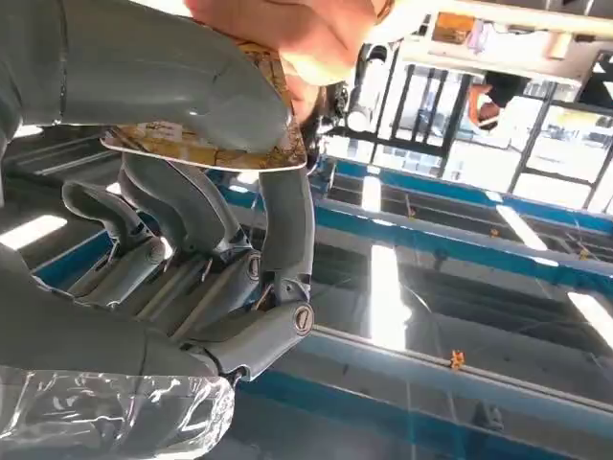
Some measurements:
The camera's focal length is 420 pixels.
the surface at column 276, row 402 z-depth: 2.00 m
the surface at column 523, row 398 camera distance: 1.97 m
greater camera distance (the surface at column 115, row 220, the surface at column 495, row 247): The surface at column 495, row 247
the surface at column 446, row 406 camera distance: 2.08 m
